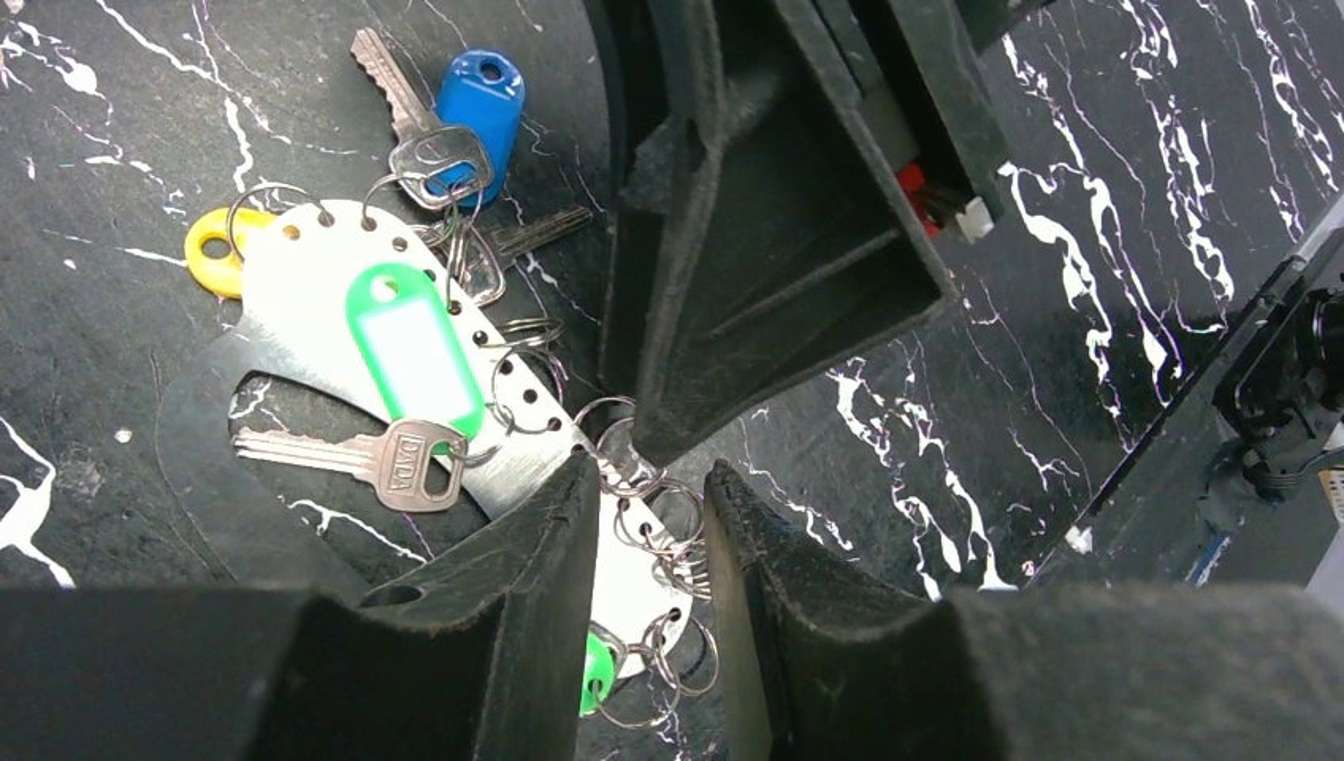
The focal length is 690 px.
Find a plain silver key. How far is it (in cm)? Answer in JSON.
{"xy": [384, 460], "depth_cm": 16.7}
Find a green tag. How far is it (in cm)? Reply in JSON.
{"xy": [604, 674], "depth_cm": 18.3}
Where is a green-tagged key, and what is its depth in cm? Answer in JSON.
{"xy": [403, 332], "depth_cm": 16.4}
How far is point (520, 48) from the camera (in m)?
0.200
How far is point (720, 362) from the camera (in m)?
0.155
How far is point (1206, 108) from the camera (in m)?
0.368
